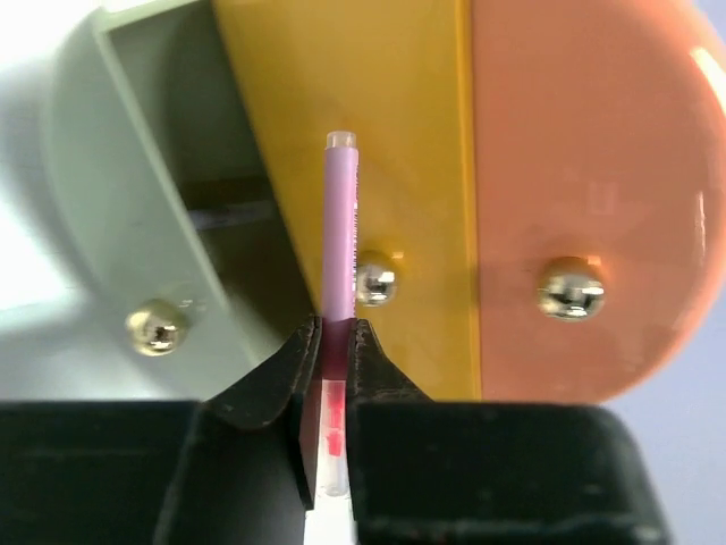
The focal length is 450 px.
| the open drawer at column 126, row 170 distance to camera | 6 inches |
| farther from lens, the spot at pixel column 376, row 391 or the pink pen at column 338, row 227 | the pink pen at column 338, row 227 |
| camera range to the spot at pixel column 631, row 23 | 4 inches |
| closest between the spot at pixel column 229, row 162 and the spot at pixel column 705, row 234 | the spot at pixel column 705, row 234 |
